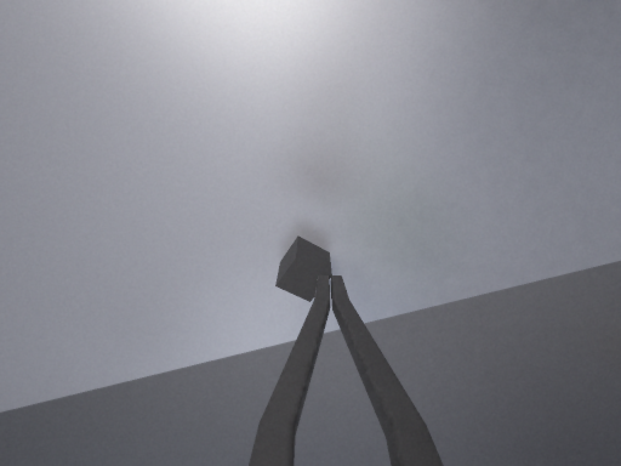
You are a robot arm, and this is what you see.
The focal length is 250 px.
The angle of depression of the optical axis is 60 degrees.
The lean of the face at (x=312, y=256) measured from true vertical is 0 degrees.
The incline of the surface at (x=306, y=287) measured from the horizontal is 0 degrees.
